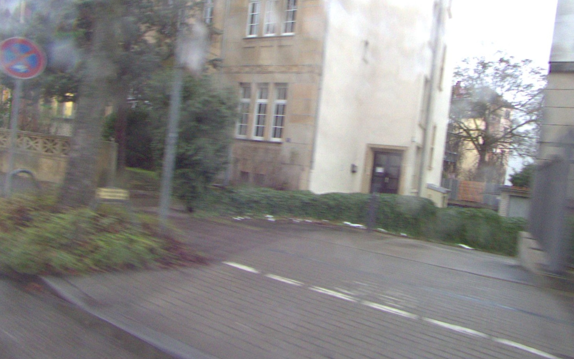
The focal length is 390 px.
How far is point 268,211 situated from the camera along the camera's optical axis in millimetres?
10199

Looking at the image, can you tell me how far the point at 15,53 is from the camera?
19.7 feet

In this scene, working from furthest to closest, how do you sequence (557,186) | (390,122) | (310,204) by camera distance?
(390,122) → (310,204) → (557,186)

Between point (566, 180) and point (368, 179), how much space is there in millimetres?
13807

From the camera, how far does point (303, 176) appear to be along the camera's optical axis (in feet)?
47.6

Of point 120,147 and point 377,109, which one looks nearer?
point 120,147

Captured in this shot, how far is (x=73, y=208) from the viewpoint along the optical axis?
552cm

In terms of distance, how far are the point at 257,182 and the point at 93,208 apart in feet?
29.3

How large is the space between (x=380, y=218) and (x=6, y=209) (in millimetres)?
9917

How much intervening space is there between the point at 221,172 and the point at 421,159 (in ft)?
47.0

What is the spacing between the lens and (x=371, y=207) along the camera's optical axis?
12.3m

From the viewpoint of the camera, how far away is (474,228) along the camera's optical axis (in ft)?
50.9

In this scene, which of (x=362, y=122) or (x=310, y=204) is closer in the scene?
(x=310, y=204)

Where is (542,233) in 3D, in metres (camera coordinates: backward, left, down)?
(-7.58, -5.18, 1.06)

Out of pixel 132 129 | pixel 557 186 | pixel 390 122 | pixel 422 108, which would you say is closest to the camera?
pixel 557 186

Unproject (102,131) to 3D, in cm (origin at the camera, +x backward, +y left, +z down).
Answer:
(-568, 266, -67)

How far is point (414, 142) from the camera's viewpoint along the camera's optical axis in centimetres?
1833

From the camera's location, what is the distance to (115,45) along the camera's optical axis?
571cm

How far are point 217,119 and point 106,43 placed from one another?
334cm

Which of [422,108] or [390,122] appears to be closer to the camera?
[390,122]

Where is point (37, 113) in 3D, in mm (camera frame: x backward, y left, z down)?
(-15221, 9556, -2446)

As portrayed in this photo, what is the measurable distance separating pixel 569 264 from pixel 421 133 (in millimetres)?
13596

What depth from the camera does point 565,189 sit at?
5669 mm
